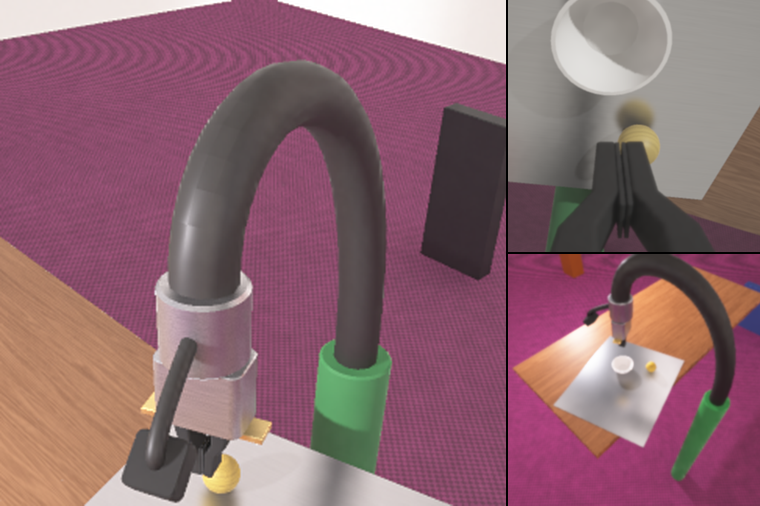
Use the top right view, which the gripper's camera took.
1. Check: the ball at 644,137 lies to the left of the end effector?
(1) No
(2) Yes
1
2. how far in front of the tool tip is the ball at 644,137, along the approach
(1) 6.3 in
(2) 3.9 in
2
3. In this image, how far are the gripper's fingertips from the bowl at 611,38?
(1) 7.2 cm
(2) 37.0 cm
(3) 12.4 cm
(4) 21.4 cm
3
